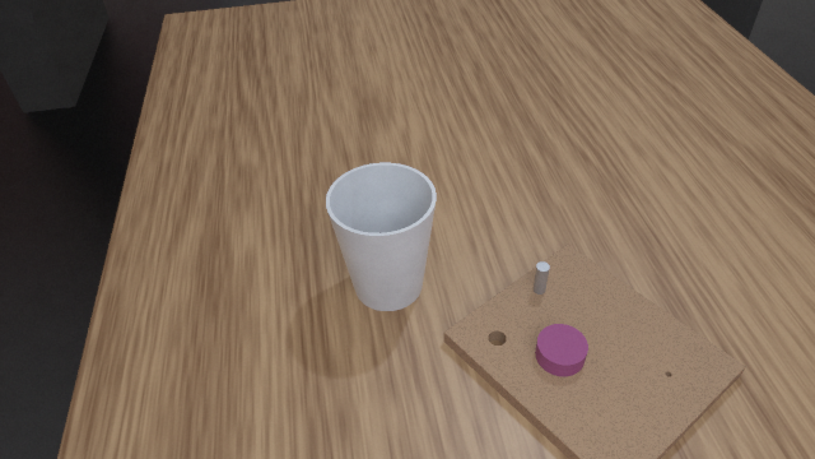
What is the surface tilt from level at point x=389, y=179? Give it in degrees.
83°
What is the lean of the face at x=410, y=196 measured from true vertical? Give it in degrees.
7°
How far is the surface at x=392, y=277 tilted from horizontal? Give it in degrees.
83°
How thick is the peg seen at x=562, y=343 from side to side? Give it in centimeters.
4 cm
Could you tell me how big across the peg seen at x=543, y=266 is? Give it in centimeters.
1 cm
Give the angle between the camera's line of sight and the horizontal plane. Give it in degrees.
44°
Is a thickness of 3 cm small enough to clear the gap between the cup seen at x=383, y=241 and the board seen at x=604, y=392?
Yes
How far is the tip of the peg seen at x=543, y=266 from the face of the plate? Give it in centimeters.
3 cm
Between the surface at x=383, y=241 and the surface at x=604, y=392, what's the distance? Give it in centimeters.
20 cm
